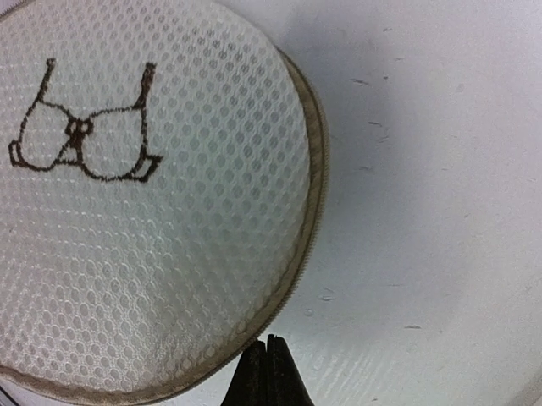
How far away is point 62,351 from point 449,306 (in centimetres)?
14.9

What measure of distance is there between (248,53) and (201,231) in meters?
0.06

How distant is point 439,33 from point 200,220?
124mm

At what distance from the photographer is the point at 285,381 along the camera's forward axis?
0.07 meters

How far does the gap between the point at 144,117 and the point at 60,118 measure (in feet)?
0.10

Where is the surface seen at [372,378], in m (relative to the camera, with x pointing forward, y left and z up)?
(0.113, -0.050, -0.082)

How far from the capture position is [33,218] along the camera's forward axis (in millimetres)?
71

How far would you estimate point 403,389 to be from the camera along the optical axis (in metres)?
0.11

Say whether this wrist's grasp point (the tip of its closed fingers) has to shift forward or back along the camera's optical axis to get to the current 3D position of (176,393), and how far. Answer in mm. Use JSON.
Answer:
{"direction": "back", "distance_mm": 18}

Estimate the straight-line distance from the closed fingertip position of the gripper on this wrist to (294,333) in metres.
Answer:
0.03

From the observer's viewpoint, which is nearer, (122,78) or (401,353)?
(122,78)

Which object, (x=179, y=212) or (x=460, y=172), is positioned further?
(x=460, y=172)

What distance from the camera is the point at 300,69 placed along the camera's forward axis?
0.351 feet

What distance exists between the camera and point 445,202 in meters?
0.10

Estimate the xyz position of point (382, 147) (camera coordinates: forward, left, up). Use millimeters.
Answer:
(106, -45, 22)

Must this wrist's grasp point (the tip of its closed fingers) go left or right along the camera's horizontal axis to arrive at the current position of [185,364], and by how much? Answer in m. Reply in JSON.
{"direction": "left", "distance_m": 0.025}

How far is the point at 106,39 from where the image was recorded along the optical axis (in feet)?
0.25

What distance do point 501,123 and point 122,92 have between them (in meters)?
0.15

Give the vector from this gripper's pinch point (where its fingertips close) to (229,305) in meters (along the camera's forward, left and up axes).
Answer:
(-0.013, 0.011, 0.021)

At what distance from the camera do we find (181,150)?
0.261 ft

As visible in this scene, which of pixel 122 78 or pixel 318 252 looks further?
pixel 318 252

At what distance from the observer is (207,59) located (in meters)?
0.08

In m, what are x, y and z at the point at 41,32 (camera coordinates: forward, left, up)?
(0.074, 0.086, 0.066)

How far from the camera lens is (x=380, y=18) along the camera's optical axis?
0.10 metres

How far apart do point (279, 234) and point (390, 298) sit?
0.200 ft
